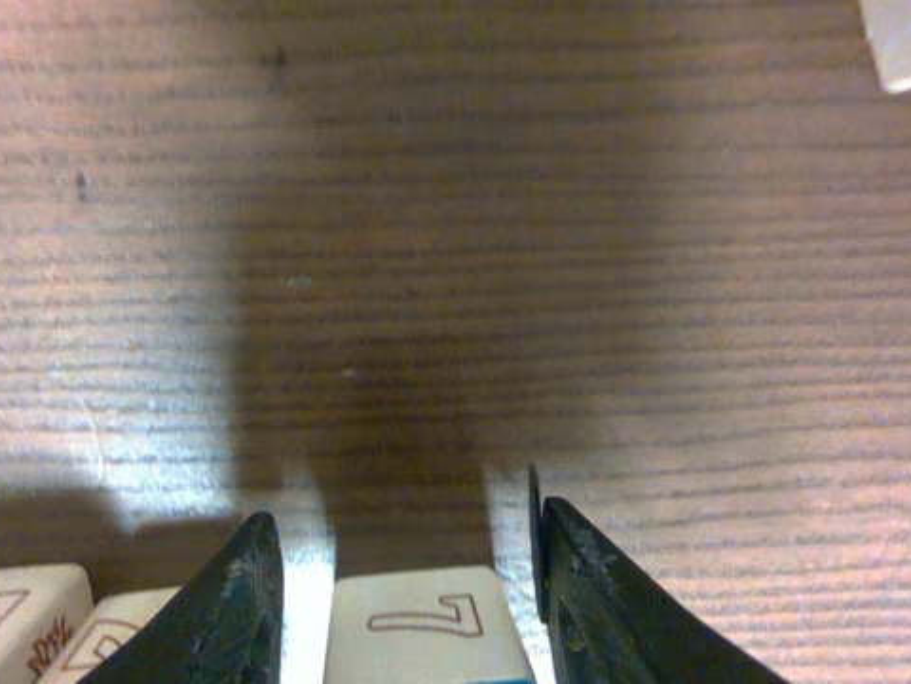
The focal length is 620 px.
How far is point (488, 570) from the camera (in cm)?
10.5
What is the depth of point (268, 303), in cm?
10.4
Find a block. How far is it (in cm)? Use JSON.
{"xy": [422, 624], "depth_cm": 8.5}
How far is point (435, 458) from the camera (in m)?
0.109
